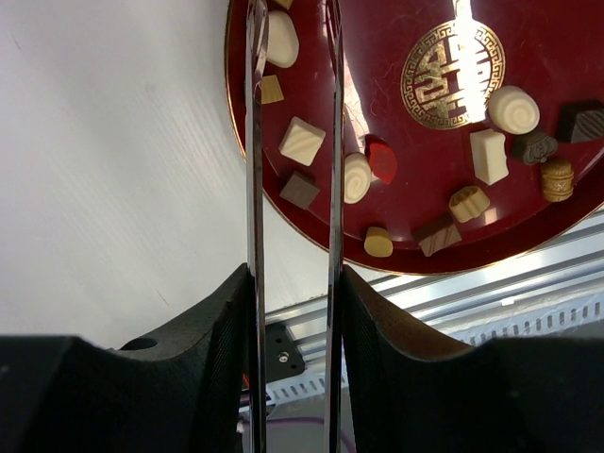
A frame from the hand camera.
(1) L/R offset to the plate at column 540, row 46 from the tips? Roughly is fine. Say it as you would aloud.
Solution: sixteen centimetres right
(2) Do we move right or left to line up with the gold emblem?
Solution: right
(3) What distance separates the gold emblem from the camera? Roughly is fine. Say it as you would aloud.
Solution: twenty-five centimetres
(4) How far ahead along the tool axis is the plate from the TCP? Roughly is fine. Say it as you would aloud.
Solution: sixteen centimetres
